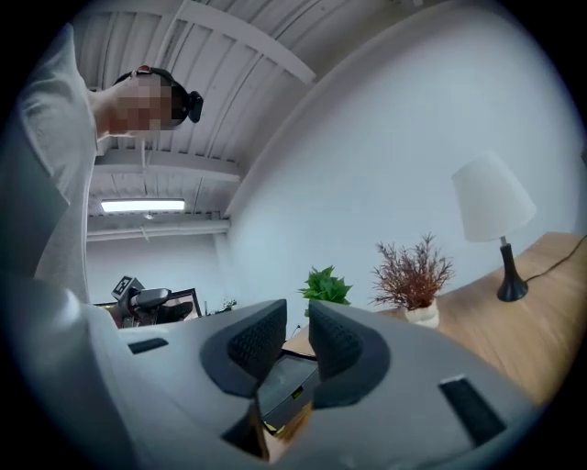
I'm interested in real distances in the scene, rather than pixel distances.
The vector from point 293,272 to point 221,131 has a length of 202 centimeters.
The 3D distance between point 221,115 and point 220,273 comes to 305 centimeters.
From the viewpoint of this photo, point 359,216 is 95 centimeters away.
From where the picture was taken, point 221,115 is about 127 centimeters away.
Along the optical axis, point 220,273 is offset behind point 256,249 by 97 centimeters.
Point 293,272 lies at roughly 151 centimeters from the camera.
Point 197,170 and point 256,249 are 140 centimeters apart.
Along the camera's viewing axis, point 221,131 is 147 centimeters out.
